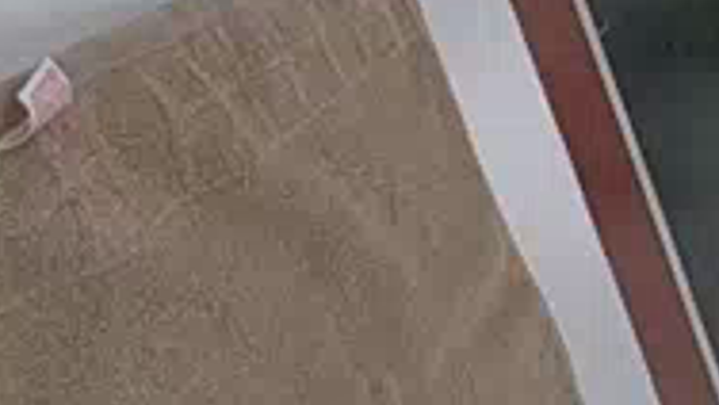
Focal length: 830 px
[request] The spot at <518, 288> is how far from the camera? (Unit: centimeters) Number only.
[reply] 49.6
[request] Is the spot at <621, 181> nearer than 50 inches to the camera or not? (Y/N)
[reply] N
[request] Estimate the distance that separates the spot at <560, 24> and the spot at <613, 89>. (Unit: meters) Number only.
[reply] 0.414
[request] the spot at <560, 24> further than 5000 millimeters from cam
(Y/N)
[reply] N
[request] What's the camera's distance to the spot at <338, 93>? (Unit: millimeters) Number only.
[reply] 396
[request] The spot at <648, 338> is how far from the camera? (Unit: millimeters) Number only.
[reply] 2981
